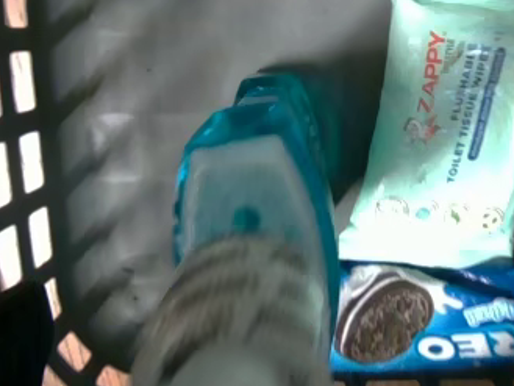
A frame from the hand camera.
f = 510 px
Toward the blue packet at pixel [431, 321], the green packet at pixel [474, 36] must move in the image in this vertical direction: down.
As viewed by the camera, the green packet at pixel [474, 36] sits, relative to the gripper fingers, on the right.
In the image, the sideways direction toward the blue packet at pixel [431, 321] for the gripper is right.
